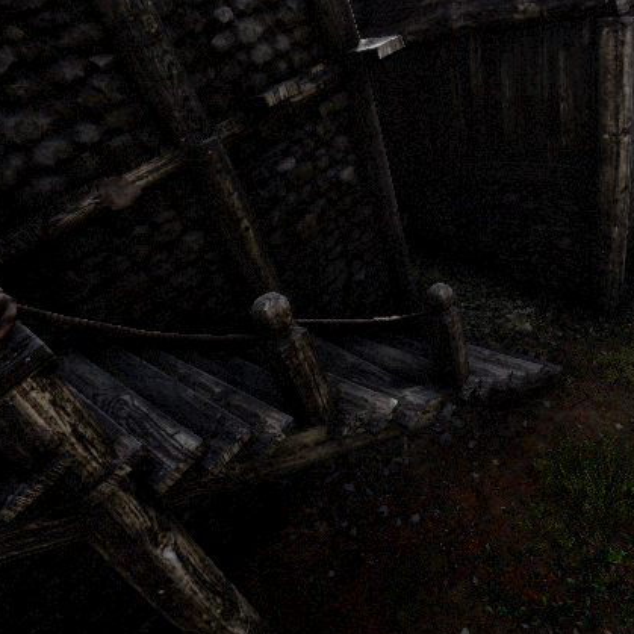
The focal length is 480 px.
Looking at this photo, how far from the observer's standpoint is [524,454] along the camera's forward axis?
22.2ft

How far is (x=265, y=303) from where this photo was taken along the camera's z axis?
134 inches

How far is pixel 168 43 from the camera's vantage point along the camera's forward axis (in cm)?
457

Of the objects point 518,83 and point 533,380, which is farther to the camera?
point 518,83

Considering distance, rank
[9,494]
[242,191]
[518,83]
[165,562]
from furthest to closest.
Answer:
[518,83] > [242,191] > [165,562] > [9,494]

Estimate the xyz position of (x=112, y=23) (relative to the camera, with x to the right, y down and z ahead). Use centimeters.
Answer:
(-168, -243, 430)

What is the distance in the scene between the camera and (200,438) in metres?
3.02

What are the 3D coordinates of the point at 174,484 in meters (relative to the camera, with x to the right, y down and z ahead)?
(-0.87, 1.06, 3.06)

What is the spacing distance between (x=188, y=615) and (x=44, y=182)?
3.55 metres

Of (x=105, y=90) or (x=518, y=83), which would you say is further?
(x=518, y=83)

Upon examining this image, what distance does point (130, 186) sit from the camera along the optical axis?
15.1 ft

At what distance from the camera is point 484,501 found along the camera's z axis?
6365 millimetres

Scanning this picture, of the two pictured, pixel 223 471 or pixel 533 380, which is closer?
pixel 223 471

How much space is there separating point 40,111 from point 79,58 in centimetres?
56

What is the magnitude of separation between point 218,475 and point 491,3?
25.8 ft

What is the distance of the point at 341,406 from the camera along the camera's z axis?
13.4 feet

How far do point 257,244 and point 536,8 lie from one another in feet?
17.8

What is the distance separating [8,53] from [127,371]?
258 cm

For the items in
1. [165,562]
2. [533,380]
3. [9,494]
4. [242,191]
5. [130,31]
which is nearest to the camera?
[9,494]

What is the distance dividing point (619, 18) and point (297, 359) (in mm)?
6593

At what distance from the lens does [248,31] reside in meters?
5.22

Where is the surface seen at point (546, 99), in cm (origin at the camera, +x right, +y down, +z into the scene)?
(362, -338, 745)

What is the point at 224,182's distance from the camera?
5143 mm
